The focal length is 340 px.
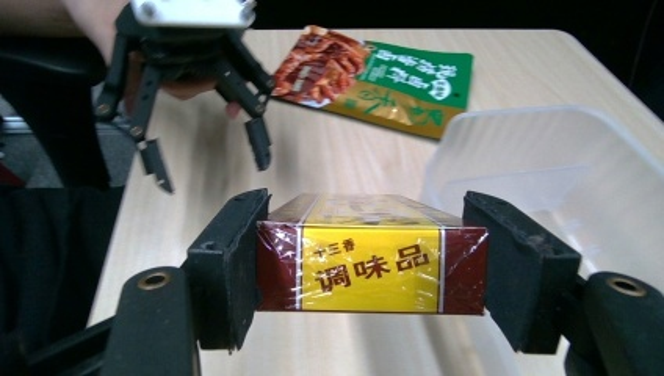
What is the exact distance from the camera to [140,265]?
259mm

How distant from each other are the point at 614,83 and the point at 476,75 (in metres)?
0.197

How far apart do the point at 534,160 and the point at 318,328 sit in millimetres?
231

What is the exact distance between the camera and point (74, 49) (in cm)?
33.1

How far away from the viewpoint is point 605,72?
47.8 centimetres

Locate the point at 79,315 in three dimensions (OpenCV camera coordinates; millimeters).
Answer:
(-210, 106, 281)

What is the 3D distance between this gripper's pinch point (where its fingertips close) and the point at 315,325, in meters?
0.161

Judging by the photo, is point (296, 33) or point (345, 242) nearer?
point (345, 242)

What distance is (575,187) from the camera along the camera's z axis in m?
0.293

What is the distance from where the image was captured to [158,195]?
0.300 metres

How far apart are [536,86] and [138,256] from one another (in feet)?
1.615

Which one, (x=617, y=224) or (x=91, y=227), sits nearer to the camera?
(x=617, y=224)

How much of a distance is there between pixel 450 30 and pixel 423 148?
0.870 ft

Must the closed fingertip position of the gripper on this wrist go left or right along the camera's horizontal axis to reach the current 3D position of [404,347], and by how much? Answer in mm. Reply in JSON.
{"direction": "right", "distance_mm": 43}

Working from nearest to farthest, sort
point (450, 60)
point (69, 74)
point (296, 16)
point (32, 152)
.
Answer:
point (69, 74) → point (450, 60) → point (296, 16) → point (32, 152)

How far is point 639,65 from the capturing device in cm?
115.7

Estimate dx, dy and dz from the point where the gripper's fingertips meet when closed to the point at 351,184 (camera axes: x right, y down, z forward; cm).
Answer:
(1.0, -1.0, 21.1)

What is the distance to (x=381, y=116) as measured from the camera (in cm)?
37.4

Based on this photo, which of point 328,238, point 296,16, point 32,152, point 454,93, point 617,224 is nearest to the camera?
point 328,238

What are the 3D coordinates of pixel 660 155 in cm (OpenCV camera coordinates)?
(37.0, -3.6, 38.1)

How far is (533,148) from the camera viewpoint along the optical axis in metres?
0.287

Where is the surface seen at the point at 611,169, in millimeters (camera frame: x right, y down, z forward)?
(218, -14, 263)

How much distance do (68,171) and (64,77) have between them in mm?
195

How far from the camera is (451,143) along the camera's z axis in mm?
268

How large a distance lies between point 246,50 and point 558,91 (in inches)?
15.97

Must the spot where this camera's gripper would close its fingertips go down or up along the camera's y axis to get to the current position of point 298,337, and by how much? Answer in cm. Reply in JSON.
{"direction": "down", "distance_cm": 9.8}
